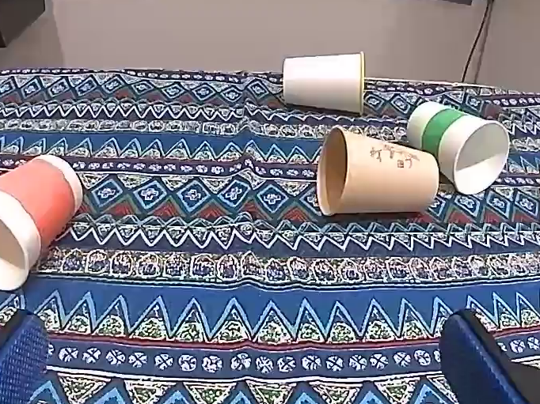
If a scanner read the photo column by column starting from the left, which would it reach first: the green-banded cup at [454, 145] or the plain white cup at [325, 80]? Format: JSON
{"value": "the plain white cup"}

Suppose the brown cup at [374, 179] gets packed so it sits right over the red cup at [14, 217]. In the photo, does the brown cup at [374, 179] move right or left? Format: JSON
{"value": "left"}

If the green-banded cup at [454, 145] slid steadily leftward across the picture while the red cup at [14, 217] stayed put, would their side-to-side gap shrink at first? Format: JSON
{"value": "yes"}

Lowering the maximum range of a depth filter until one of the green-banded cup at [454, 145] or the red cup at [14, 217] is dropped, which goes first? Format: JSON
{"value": "the green-banded cup"}

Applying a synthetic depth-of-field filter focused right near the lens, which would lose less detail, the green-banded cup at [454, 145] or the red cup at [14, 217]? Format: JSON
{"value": "the red cup"}

